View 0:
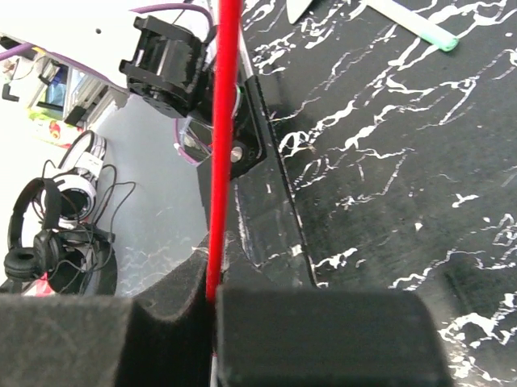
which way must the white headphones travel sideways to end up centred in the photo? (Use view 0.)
Right.
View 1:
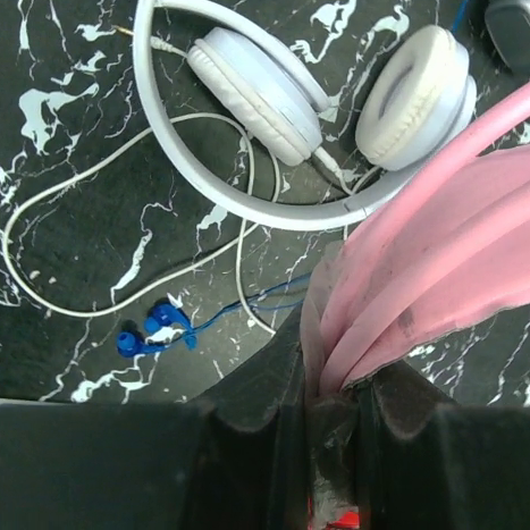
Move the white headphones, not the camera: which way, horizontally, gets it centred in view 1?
Left.
